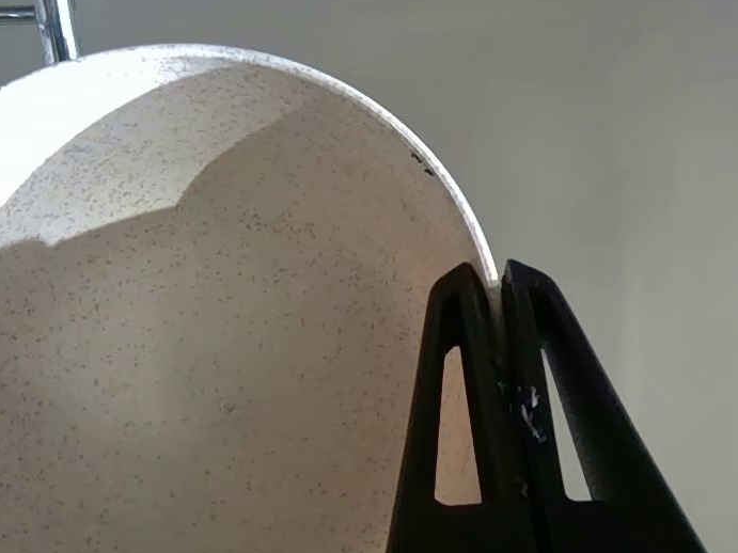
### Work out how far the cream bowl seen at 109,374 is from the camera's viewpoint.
19.0 centimeters.

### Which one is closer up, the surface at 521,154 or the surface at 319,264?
The surface at 319,264.

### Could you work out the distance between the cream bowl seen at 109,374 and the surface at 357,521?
7.6 centimeters.

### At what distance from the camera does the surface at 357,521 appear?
17.5 centimeters.

